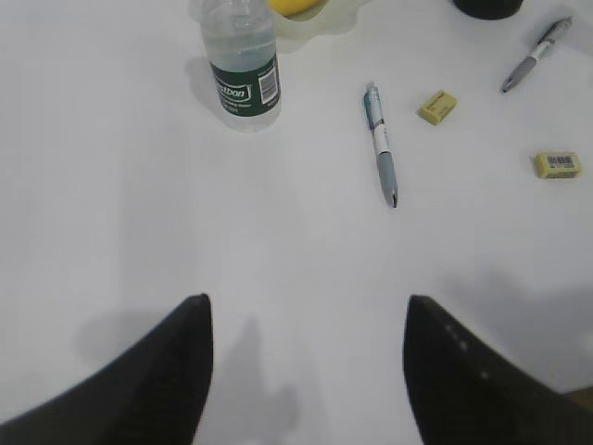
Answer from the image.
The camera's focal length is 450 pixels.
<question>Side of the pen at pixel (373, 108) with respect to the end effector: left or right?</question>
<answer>right</answer>
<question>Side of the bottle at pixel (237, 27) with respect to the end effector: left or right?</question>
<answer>left</answer>
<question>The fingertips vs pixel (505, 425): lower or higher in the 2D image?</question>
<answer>higher</answer>
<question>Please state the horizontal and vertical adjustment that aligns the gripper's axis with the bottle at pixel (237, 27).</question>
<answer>left: 4.9 centimeters, then up: 7.4 centimeters</answer>
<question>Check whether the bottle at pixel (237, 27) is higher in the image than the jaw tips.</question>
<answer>yes</answer>
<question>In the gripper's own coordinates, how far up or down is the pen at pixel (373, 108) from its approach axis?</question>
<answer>up: 0.3 centimeters</answer>
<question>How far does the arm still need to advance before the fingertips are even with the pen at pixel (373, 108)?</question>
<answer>33.6 centimeters</answer>
